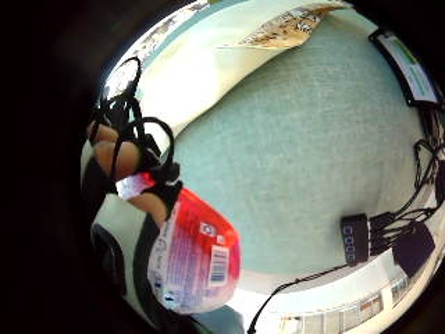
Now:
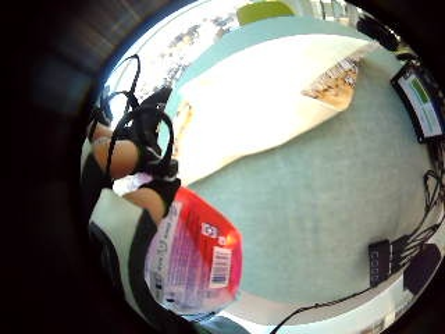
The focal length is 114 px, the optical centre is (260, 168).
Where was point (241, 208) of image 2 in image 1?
[194, 179]
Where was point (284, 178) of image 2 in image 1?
[224, 141]
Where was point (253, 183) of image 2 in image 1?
[198, 151]
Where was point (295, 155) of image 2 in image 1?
[233, 113]
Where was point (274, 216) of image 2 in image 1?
[223, 184]
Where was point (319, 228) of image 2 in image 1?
[273, 196]
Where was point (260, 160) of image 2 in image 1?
[201, 126]
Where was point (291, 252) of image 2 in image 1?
[250, 222]
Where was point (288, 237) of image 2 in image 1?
[242, 206]
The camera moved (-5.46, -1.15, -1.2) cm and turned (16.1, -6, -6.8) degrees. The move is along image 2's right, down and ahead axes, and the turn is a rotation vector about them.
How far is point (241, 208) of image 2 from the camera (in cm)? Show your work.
Same point in image 1: (194, 179)
Lens distortion: too large to triangulate
Depth ≈ 15.8 cm
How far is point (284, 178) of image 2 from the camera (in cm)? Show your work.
Same point in image 1: (224, 141)
Lens distortion: small
Without the rotation = (224, 141) rotated by (-16.1, 6, 6.8) degrees = (239, 171)
Parallax in x = 239 − 284 = -45 px
Pixels from centre = 239 − 260 = -21 px
Depth = (focal length × move right − pixels from centre × move ahead) ÷ parallax = (114 × (-5.46) − (-21) × (-1.2)) ÷ (-45) = (-622.44 − 25.2) ÷ (-45) = -647.64 ÷ (-45) = 14.4 cm
